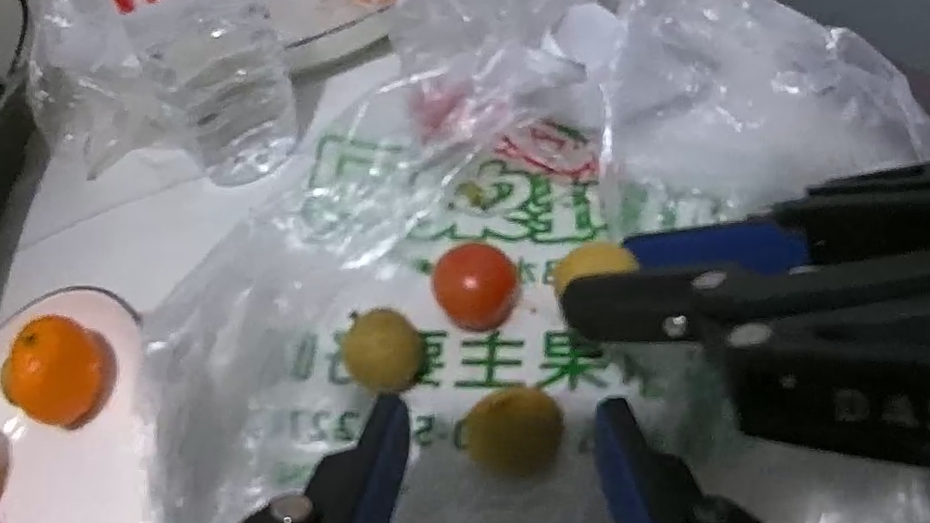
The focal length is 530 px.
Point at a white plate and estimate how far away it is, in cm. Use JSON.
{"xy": [71, 497], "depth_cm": 13.7}
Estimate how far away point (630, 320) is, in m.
0.120
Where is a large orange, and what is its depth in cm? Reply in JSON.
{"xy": [56, 362], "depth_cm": 14.0}
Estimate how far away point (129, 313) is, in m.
0.155
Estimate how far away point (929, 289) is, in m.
0.067
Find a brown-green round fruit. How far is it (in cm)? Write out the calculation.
Location: (384, 350)
Opposite edges: (341, 350), (423, 350)
Size in the image = 423 − 341 = 82 px
Actual size ≈ 2.5 cm
Distance = focal length × actual size ÷ size in the image = 530 × 2.5 ÷ 82 = 16.2 cm
